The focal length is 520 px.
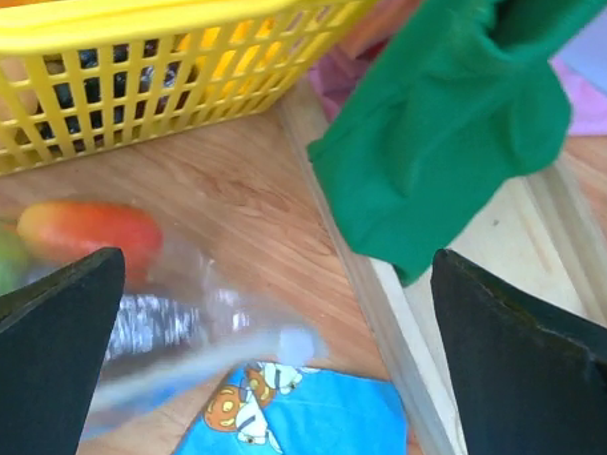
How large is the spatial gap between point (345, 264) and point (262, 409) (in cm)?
13.4

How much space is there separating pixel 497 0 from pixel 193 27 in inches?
4.41

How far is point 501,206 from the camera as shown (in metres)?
0.516

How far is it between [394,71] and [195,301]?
24.2cm

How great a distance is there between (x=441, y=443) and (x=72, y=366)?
1.160ft

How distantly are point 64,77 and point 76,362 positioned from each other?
166 mm

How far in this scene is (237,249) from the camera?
427 millimetres

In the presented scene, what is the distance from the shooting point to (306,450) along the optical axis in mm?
406

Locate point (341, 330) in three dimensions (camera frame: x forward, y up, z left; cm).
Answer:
(44.1, -8.6, -3.2)

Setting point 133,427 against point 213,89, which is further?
point 133,427

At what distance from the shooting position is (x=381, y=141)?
0.298 meters

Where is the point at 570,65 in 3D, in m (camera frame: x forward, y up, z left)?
(0.619, 0.197, -0.326)

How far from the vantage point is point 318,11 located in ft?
0.901

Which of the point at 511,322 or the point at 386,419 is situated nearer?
the point at 511,322

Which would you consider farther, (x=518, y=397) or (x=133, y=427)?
(x=133, y=427)

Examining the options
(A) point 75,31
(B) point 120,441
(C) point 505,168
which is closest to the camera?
(A) point 75,31

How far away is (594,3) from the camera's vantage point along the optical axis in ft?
0.528

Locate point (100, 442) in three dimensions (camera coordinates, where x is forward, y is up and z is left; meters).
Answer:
(0.367, -0.149, 0.142)

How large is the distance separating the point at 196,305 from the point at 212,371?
0.052 metres

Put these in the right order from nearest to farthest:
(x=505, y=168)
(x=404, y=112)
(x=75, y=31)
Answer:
(x=75, y=31)
(x=404, y=112)
(x=505, y=168)

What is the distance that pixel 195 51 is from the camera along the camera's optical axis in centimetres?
25.6

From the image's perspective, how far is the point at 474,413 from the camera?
0.119 m

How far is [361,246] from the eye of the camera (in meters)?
0.389
